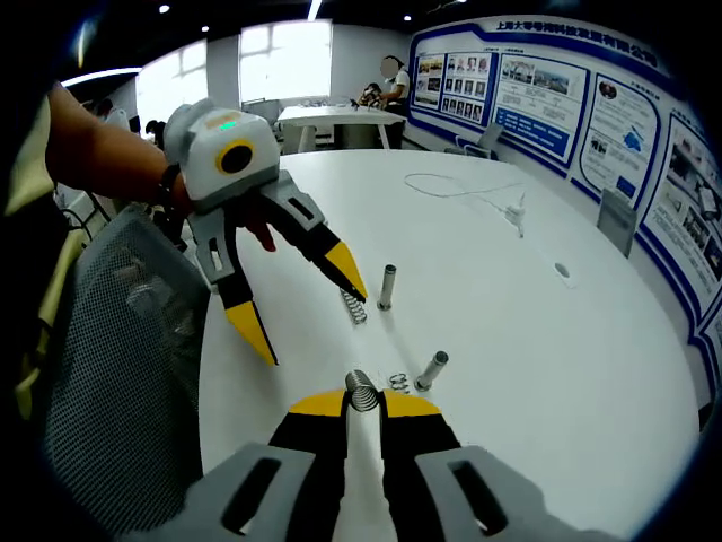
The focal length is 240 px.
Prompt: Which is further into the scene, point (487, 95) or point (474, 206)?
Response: Point (487, 95).

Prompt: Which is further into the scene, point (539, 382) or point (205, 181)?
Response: Point (539, 382).

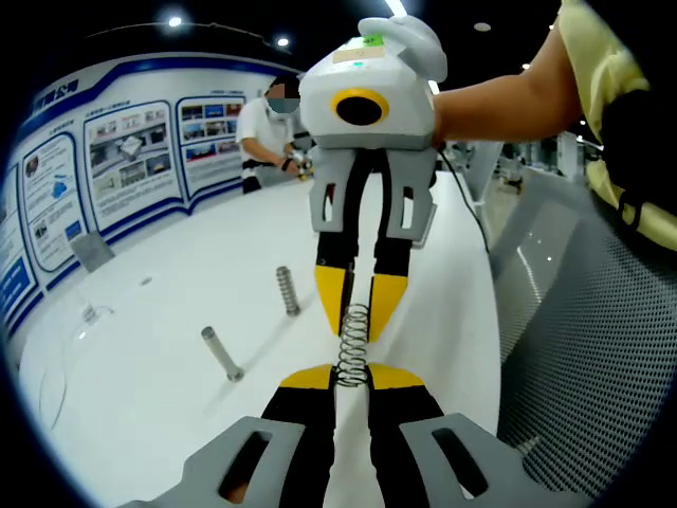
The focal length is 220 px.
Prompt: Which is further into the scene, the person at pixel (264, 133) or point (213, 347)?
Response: The person at pixel (264, 133).

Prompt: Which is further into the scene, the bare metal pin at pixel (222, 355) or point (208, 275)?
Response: Point (208, 275).

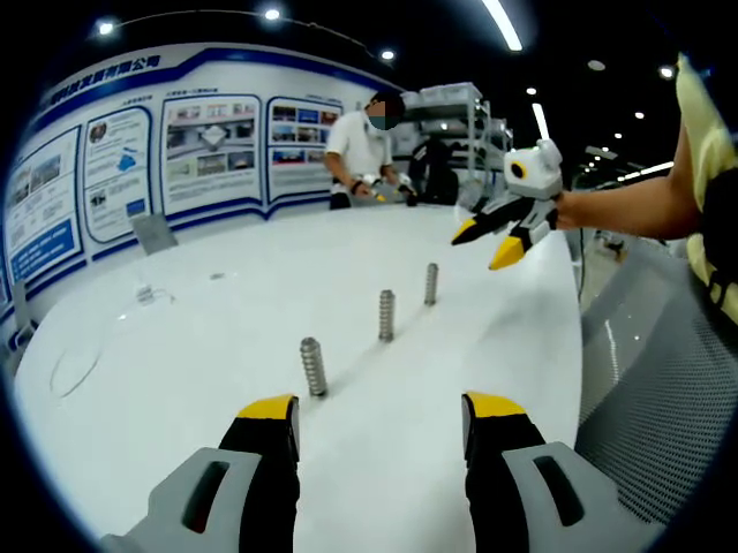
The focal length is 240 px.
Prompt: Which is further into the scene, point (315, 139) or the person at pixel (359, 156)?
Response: Point (315, 139).

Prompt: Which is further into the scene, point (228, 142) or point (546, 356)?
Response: Point (228, 142).

